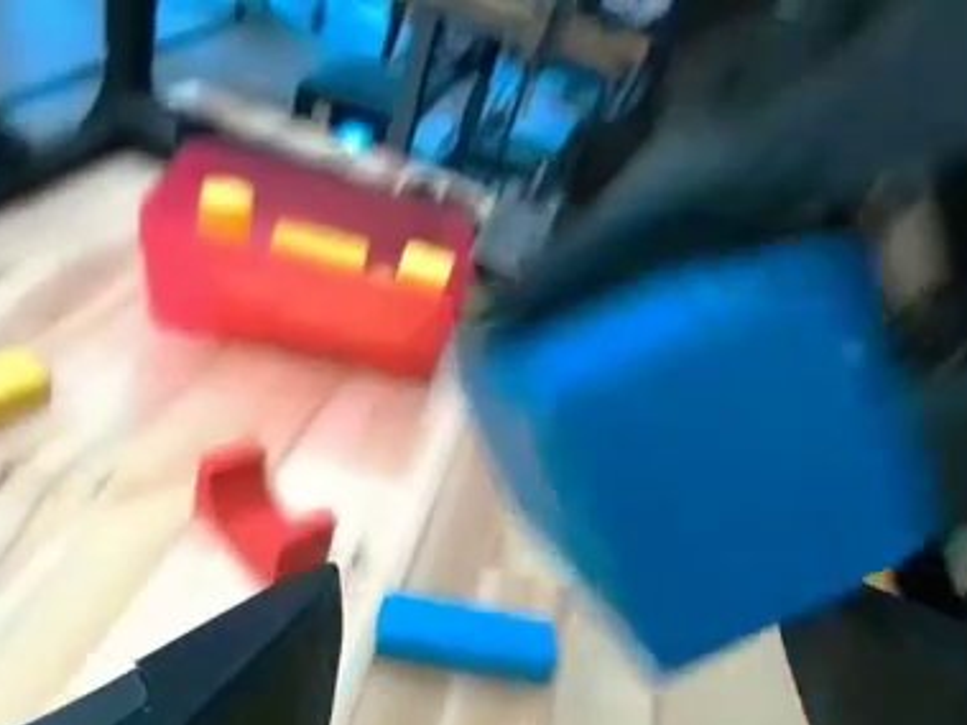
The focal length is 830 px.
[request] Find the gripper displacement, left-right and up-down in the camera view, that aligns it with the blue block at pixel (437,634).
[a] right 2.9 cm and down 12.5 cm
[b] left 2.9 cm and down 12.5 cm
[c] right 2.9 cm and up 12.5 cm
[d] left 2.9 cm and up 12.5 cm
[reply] [b] left 2.9 cm and down 12.5 cm
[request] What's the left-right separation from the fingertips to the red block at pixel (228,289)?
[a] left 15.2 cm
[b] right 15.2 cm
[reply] [a] left 15.2 cm
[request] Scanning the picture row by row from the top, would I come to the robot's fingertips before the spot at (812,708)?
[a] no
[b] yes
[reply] [b] yes
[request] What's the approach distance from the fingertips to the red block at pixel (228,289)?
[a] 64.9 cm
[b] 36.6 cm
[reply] [b] 36.6 cm
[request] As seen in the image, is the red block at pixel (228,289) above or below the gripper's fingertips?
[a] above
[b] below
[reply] [a] above
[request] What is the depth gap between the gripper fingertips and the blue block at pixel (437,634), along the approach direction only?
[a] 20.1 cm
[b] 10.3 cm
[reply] [a] 20.1 cm
